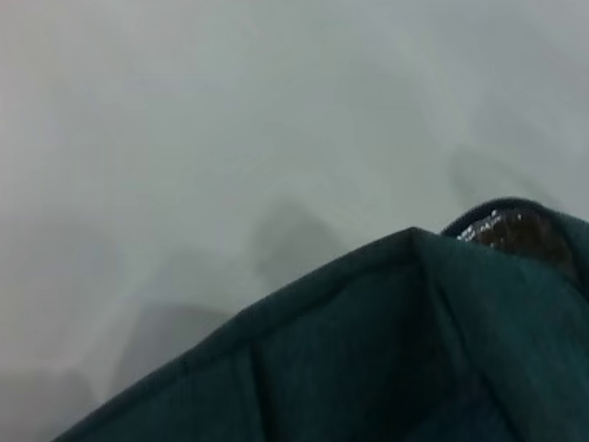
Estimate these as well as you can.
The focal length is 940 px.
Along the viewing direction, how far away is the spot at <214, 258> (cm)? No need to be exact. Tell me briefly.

About 39 cm.

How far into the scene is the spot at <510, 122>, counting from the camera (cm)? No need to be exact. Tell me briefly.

That's 58 cm.

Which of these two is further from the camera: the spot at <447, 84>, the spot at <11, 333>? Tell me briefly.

The more distant is the spot at <447, 84>.

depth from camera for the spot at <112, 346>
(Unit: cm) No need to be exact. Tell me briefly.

The depth is 34 cm.

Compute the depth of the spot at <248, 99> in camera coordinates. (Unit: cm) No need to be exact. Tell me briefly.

Roughly 45 cm from the viewpoint.

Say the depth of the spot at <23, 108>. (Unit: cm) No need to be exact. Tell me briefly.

Its depth is about 37 cm.

